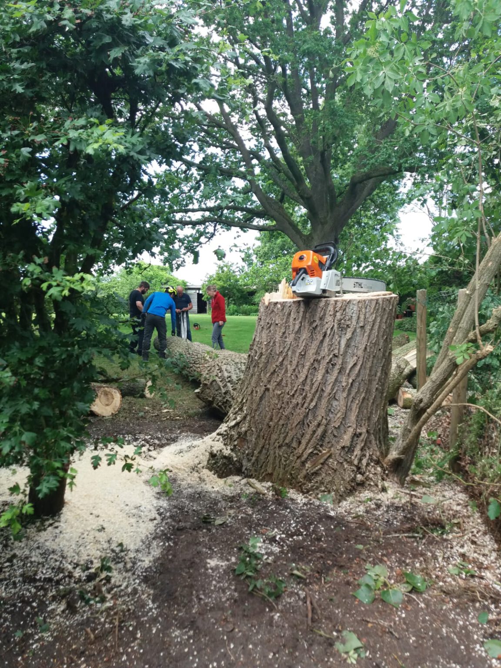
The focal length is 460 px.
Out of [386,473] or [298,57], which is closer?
[386,473]

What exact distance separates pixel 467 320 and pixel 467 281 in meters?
3.50

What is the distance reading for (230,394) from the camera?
18.3ft

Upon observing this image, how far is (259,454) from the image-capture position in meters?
3.58

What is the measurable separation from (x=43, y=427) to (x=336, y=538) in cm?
179

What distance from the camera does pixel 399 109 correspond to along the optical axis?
3.17m

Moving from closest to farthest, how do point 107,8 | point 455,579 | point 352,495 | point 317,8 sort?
1. point 107,8
2. point 455,579
3. point 352,495
4. point 317,8

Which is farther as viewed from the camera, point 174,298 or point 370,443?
point 174,298

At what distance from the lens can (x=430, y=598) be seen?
227 centimetres

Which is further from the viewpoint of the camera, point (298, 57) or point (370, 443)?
point (298, 57)

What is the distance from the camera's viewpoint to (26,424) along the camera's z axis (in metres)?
2.00

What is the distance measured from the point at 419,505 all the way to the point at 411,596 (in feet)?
3.11

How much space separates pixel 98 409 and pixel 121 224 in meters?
3.81

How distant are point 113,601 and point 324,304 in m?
2.24

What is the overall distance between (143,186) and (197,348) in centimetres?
579

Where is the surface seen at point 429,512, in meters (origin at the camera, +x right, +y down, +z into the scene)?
(1.20, 1.19, 3.05)

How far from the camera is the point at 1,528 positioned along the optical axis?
2.91 m

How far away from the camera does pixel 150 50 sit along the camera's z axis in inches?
81.1

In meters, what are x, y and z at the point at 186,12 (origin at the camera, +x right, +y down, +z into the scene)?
(-0.29, -1.47, 2.09)

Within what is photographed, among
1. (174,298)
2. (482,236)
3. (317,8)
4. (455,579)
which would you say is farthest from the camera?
(317,8)

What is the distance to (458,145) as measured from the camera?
12.9ft

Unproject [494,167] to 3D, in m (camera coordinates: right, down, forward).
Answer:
(2.36, -1.61, 4.43)

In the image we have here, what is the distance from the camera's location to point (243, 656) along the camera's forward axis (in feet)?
6.40
